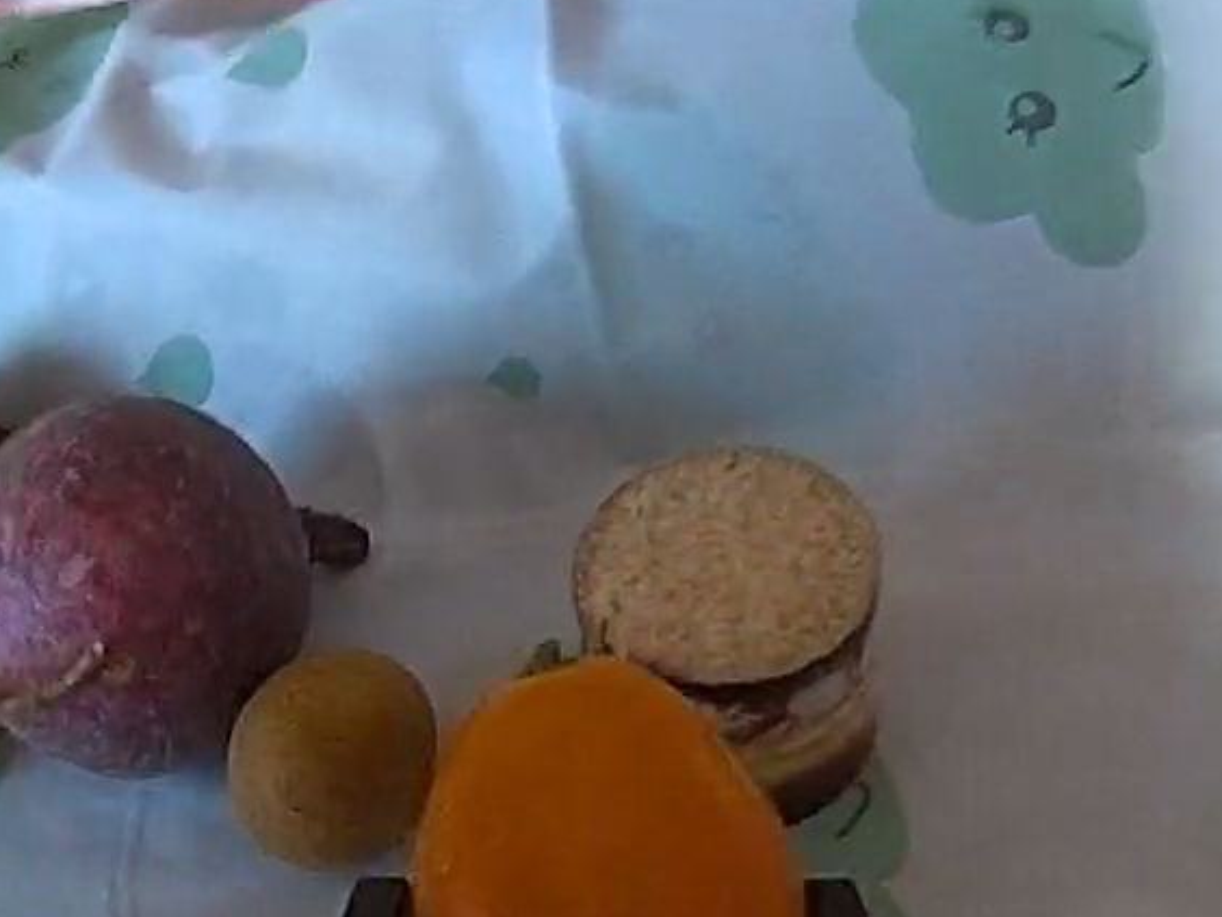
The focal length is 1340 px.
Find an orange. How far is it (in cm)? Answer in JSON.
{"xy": [607, 907], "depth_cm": 10.3}
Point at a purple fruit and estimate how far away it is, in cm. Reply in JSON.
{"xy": [126, 584], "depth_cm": 14.5}
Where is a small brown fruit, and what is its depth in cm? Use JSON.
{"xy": [332, 751], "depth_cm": 14.8}
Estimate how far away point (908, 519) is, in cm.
17.7
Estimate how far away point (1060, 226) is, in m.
0.172
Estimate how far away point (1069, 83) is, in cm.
17.1
